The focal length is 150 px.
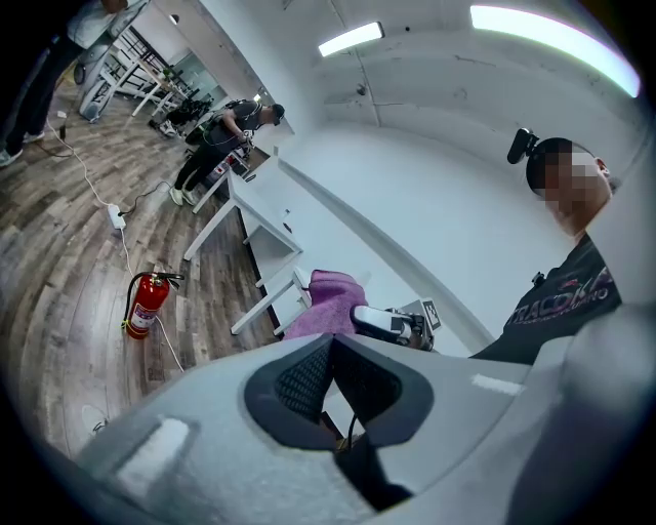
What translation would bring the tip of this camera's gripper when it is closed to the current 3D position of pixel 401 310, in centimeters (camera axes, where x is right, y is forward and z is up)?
(12.3, 15.3, -4.1)

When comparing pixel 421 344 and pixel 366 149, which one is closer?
pixel 421 344

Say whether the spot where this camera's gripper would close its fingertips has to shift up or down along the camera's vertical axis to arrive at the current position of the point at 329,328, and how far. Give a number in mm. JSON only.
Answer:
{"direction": "down", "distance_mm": 30}

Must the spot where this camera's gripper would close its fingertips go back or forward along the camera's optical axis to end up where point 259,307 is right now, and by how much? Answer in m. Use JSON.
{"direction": "forward", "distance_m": 0.916}

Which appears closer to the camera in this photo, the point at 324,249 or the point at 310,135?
the point at 324,249

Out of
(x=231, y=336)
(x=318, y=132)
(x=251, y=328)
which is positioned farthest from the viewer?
(x=318, y=132)

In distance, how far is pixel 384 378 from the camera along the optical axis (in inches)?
2.42

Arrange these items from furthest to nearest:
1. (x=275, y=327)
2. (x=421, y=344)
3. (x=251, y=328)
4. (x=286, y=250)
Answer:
(x=286, y=250), (x=275, y=327), (x=251, y=328), (x=421, y=344)

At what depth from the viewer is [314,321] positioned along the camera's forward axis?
18.9 cm

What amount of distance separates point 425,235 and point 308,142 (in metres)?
3.066

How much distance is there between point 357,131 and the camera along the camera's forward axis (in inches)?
90.77

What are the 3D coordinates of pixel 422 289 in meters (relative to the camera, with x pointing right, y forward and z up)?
(0.763, 1.157, -0.254)

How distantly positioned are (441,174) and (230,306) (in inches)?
98.36

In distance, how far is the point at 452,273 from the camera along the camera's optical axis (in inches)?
39.62

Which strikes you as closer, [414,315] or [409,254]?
[414,315]

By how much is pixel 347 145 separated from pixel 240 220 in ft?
7.938

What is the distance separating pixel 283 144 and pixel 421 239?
361.2 cm

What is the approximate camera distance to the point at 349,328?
182mm

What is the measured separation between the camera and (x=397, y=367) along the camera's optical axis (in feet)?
0.201

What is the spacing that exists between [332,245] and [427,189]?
117.4 centimetres

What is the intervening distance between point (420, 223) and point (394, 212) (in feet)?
0.896

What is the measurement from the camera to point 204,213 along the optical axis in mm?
1797

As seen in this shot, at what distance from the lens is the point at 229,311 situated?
1167 mm

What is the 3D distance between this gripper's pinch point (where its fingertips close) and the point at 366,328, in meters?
0.094

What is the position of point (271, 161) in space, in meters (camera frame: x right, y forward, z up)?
(-1.479, 3.394, 2.450)

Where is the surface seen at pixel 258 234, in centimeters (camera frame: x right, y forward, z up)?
(-112.9, 232.1, 39.1)

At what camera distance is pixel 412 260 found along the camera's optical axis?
123.8cm
